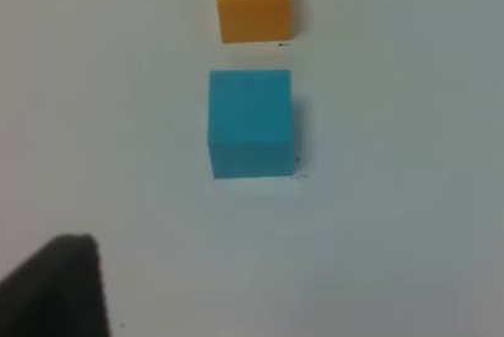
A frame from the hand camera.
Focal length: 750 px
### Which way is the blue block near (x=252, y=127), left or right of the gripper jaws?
My answer: left.

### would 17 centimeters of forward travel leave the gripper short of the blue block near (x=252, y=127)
yes

